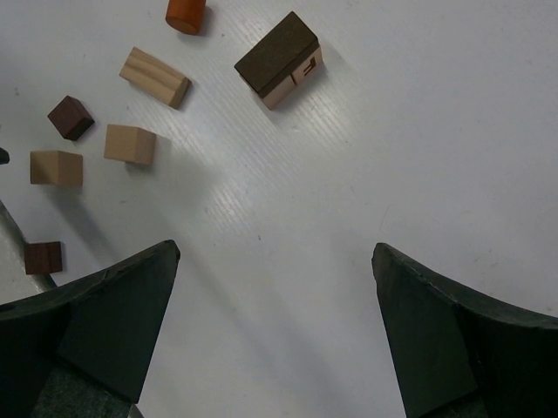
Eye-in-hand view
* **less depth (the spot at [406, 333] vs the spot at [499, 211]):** the spot at [406, 333]
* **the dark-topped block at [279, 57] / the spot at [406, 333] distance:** 0.214 m
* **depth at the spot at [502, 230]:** 0.265 m
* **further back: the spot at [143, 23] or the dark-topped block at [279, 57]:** the spot at [143, 23]
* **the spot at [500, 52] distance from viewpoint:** 0.266 m
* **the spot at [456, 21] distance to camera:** 0.271 m
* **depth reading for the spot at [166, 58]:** 0.316 m
